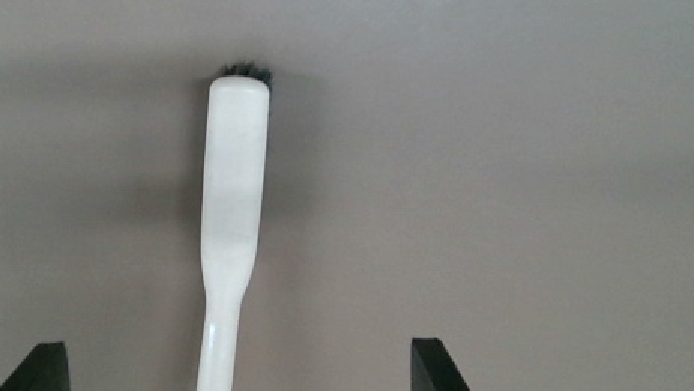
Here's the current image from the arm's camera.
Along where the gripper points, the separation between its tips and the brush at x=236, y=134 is 21.6 cm.
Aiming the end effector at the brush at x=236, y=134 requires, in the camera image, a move up.
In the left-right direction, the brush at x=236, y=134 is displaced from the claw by 1.4 cm left.
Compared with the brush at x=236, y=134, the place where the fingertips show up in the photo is lower.
